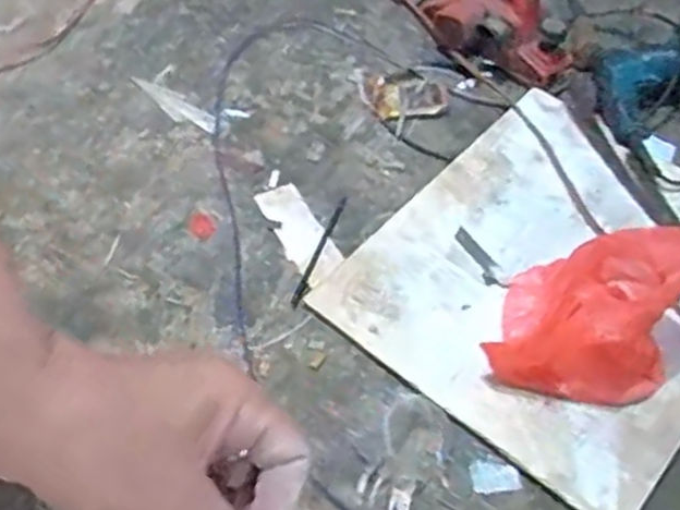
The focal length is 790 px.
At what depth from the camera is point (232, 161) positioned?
112.8 cm

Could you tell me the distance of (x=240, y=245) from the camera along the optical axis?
3.406ft

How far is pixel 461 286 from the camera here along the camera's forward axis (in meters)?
0.990

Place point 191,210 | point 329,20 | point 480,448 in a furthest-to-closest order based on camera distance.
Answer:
point 329,20 → point 191,210 → point 480,448

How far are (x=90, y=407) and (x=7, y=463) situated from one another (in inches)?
1.37

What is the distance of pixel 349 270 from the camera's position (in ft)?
3.262

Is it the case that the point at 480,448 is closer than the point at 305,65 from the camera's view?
Yes

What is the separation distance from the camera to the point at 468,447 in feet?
2.880

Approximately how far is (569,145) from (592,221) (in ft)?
0.448

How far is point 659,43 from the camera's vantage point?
121.4 cm

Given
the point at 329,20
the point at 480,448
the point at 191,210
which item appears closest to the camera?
the point at 480,448

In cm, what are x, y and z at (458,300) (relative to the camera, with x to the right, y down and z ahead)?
(14.5, 5.5, 97.8)

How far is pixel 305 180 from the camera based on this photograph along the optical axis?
1.119m

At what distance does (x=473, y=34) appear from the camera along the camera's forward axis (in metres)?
1.223

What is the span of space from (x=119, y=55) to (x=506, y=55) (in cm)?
60.4

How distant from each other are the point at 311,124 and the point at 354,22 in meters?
0.256

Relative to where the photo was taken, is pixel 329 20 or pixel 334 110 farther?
pixel 329 20

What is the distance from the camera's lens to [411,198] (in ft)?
3.522

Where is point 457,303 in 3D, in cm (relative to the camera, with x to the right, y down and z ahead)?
(14.3, 5.9, 97.4)

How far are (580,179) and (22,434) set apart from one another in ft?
3.134

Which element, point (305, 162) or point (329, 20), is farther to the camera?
point (329, 20)

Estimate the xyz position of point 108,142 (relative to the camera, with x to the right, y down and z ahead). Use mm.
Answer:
(-336, -164, 1146)

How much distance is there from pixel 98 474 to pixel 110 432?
0.046 feet
